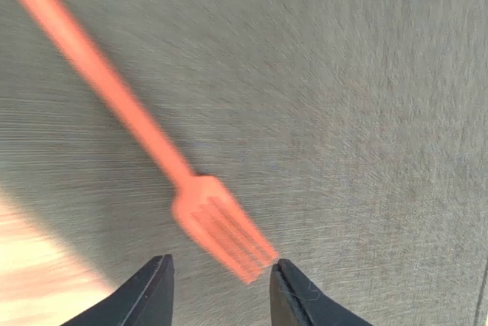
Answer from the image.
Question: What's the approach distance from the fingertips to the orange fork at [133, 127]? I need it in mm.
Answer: Close to 62mm.

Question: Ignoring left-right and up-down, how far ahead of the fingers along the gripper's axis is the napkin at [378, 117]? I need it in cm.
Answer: Roughly 10.0cm ahead of the tips.

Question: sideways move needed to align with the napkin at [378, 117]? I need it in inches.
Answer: Something like 3.0in to the right.

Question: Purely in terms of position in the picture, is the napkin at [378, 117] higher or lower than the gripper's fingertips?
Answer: The napkin at [378, 117] is higher in the picture.

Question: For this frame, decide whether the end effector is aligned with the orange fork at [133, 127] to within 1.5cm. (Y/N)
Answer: N

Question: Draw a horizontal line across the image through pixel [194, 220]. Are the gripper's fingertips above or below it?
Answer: In the image, the gripper's fingertips are below pixel [194, 220].

